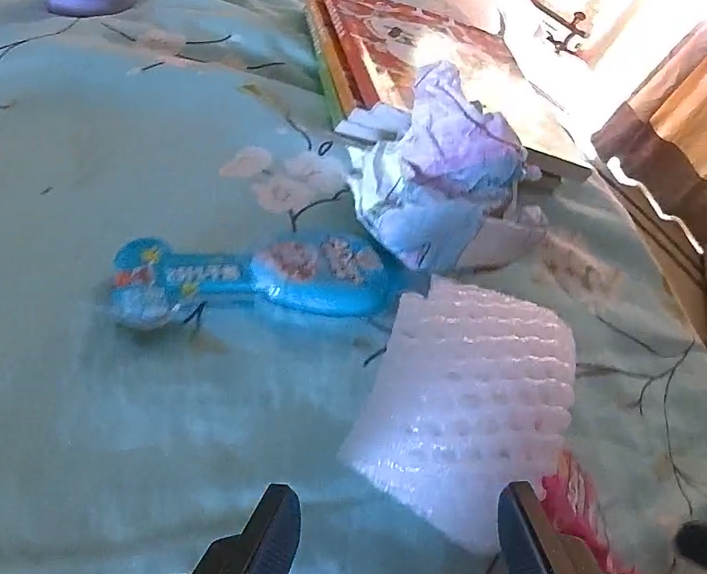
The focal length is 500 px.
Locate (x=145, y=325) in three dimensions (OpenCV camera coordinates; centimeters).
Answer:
(-6.4, 1.0, 14.4)

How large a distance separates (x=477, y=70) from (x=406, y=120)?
12.1cm

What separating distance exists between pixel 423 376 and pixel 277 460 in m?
0.05

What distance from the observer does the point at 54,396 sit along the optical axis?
0.13 meters

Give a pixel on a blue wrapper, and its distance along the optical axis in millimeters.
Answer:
(257,278), 166 millimeters

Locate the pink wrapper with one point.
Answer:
(572, 492)

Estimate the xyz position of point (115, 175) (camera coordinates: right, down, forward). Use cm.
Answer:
(-9.5, -4.8, 18.3)

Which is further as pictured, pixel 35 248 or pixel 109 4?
pixel 109 4

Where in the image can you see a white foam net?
[475, 395]

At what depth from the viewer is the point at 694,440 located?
0.21 meters

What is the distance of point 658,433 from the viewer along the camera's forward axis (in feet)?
0.68

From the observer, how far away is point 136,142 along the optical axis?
19.5 centimetres

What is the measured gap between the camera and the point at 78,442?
12.1 centimetres

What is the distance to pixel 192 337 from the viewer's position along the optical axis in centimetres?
15.5

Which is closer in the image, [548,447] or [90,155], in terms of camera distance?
[548,447]

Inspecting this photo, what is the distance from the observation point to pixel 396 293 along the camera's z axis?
0.616 feet

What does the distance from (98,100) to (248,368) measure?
5.98 inches

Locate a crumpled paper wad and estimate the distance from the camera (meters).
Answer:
(443, 185), 0.182 meters

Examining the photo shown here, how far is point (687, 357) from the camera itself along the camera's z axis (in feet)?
0.84

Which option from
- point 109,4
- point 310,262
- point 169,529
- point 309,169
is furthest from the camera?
point 109,4

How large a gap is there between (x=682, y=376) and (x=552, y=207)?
0.13 m
